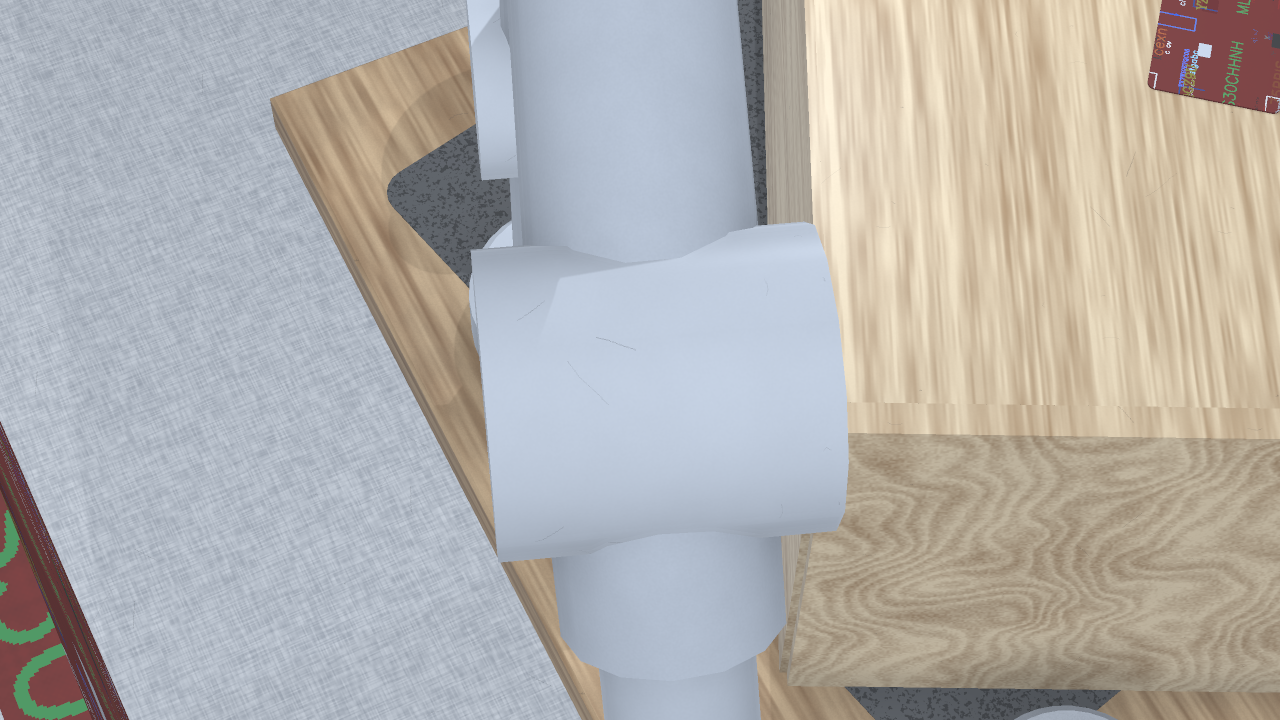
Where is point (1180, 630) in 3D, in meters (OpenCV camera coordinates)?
(0.232, 0.116, 0.998)

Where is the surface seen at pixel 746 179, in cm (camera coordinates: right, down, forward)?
(2.8, -4.7, 61.0)

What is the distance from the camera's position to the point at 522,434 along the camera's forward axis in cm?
56.6

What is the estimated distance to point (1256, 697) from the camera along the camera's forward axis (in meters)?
1.05

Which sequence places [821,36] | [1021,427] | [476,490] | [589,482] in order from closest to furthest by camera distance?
1. [589,482]
2. [1021,427]
3. [821,36]
4. [476,490]

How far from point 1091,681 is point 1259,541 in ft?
0.47

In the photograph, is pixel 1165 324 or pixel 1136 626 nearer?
pixel 1165 324

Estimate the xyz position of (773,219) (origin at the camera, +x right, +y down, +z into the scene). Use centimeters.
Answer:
(6.5, -6.9, 114.0)

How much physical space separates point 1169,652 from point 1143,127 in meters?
0.24

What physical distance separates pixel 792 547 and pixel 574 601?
1.252 feet

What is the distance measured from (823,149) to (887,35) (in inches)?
2.58

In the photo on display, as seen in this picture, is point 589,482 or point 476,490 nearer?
point 589,482

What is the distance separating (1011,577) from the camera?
37.65 inches

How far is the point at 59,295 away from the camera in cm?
202.9

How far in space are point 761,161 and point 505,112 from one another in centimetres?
28.5

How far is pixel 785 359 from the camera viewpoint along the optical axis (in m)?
0.57

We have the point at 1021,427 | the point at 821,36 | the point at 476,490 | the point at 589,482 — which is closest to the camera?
the point at 589,482

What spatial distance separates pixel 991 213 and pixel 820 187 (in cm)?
6.8

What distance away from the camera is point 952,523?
91.6 cm

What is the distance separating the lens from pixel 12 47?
2174mm

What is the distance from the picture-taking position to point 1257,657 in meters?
1.02

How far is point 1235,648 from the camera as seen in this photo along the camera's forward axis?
1013mm

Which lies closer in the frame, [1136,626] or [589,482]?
[589,482]
